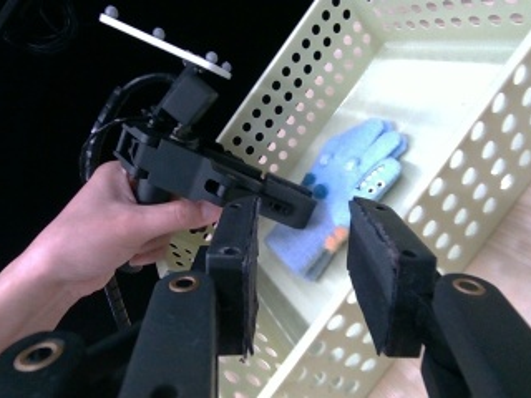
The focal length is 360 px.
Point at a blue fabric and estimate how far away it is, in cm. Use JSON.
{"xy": [355, 169], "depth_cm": 26.7}
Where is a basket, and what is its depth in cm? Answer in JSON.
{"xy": [485, 72], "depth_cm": 25.1}
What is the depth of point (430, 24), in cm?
28.7
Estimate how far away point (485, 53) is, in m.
0.258
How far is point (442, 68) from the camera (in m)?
0.281
